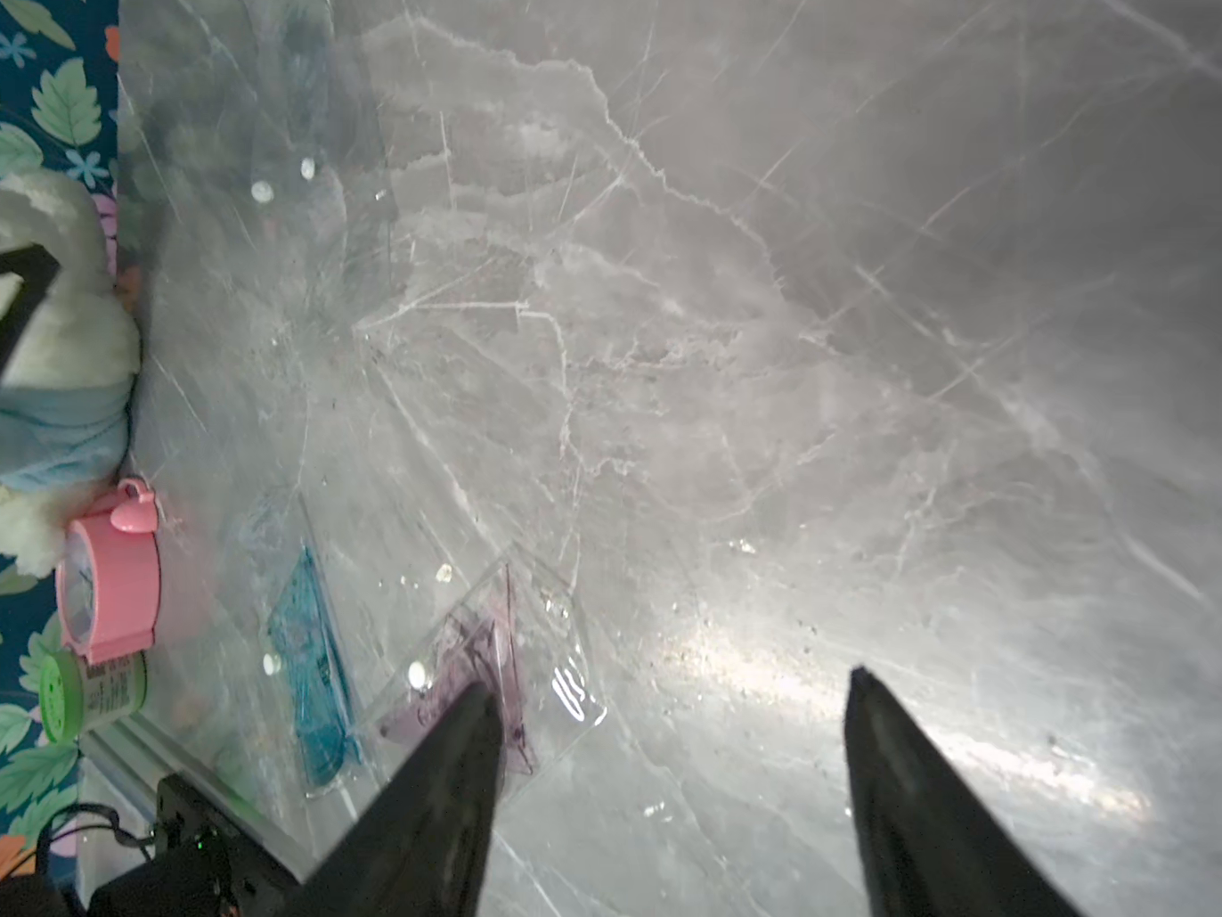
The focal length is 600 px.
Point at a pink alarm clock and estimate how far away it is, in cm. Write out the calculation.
Position in the image: (108, 573)
Edges: (59, 572), (159, 569)
Apparent span = sqrt((159 - 59)^2 + (572 - 569)^2) = 100 px
True span ≈ 8.4 cm
Distance = focal length * true span / apparent span = 600 * 8.4 / 100 = 50.4 cm
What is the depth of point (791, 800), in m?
0.215
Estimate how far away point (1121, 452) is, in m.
0.167
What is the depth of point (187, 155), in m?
0.491
